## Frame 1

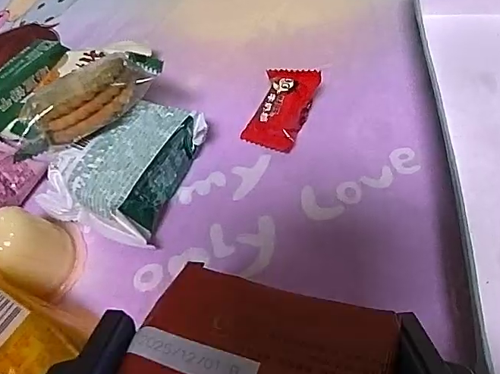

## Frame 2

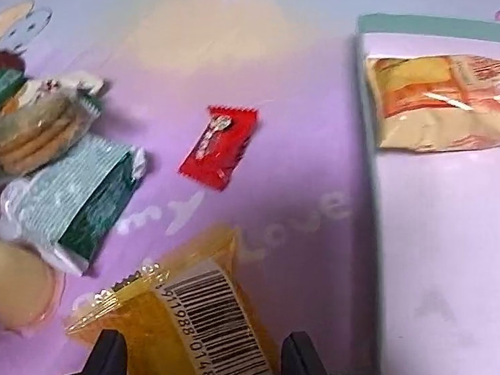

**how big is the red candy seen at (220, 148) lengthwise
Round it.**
close to 0.04 metres

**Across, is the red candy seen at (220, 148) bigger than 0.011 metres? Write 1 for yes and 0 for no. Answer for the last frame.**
1

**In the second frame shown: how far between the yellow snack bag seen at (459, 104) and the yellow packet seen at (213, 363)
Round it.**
Looks like 0.15 metres.

